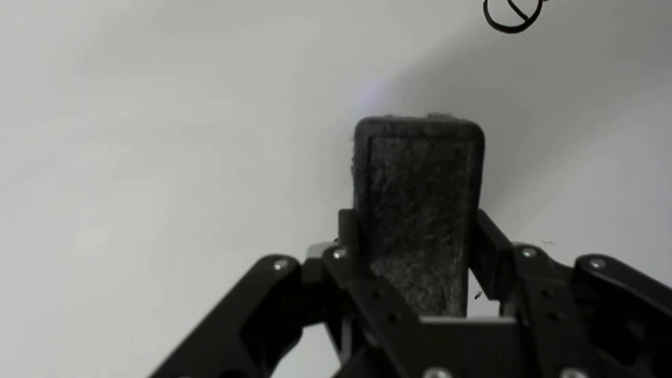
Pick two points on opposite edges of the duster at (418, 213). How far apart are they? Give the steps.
True size ≈ 4.6 cm
Edges: (354, 208), (472, 218)
Apparent size = √((472 - 354)² + (218 - 208)²) = 118 px
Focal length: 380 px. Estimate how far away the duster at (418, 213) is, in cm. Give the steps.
Depth = focal length · true size / apparent size = 380 · 4.6 / 118 = 14.8 cm
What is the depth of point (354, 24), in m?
0.236
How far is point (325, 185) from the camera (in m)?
0.252
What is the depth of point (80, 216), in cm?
24.8
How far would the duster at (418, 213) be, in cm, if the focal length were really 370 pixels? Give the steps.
Depth = focal length · true size / apparent size = 370 · 4.6 / 118 = 14.4 cm
